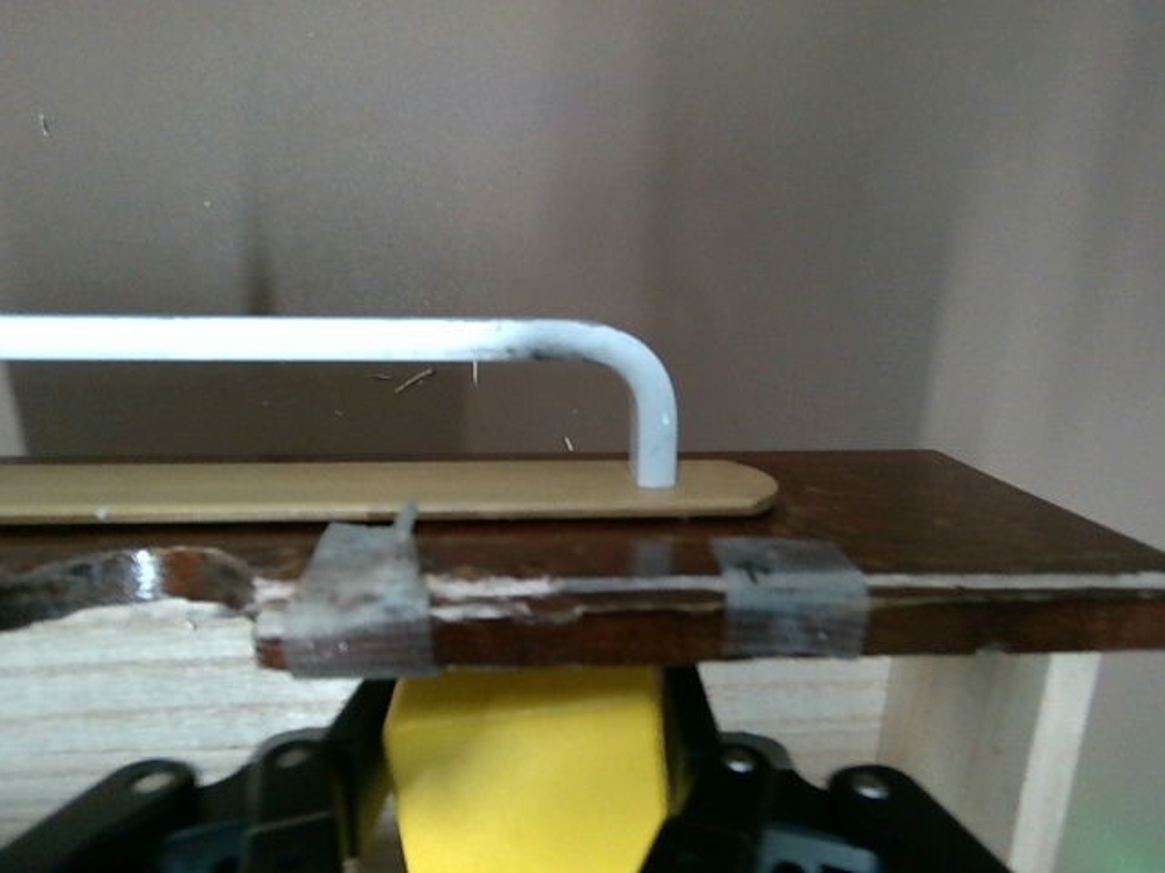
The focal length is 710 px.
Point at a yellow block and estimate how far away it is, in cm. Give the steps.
Position in the image: (528, 772)
Endpoints: (392, 770), (665, 770)
Size in the image = 665 - 392 = 273 px
Real size ~ 4.9 cm
Depth = focal length * real size / size in the image = 710 * 4.9 / 273 = 12.7 cm
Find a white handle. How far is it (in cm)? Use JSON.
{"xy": [30, 337], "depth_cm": 11.5}
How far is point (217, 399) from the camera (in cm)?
27.0
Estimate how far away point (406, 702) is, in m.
0.125
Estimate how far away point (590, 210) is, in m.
0.260
